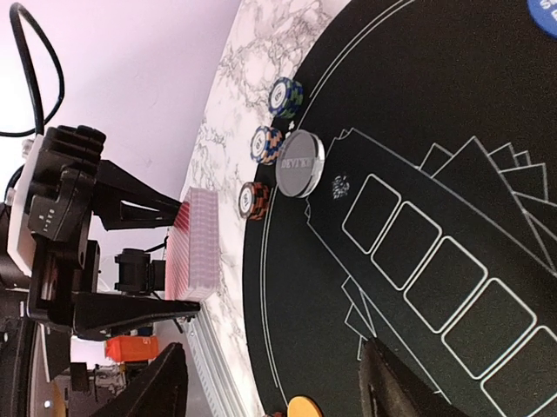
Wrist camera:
How far from the camera would you say the surface at (306, 29) is?
A: 29 cm
B: 8 cm
C: 15 cm
D: 4 cm
A
Checking: how far is the surface at (90, 154) from my camera right now?
A: 9 cm
B: 19 cm
A
So how far away from us is the surface at (394, 326) in this picture?
A: 32 cm
B: 16 cm
B
camera to the surface at (117, 132) distance pls
A: 59 cm
B: 28 cm
C: 13 cm
D: 127 cm
A
depth from camera for the surface at (47, 301)
A: 45 cm
B: 24 cm
C: 86 cm
D: 12 cm
D
Report the depth value at the surface at (82, 152).
A: 6 cm
B: 9 cm
C: 4 cm
D: 3 cm
B
depth from camera for the surface at (331, 62)
A: 24 cm
B: 53 cm
A
